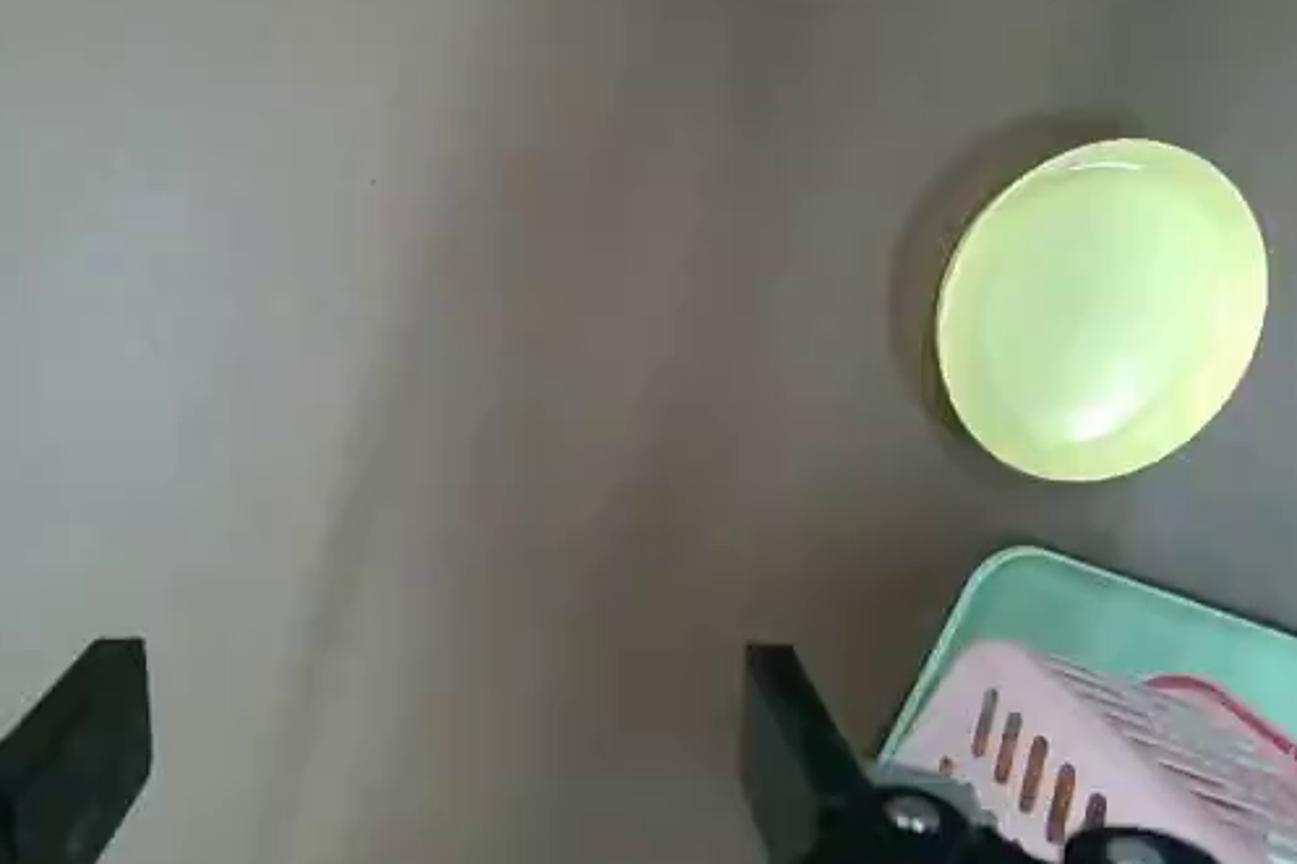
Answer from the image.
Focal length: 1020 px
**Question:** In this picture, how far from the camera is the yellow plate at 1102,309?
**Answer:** I'd say 21.6in.

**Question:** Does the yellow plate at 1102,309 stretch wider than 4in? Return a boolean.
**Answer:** true

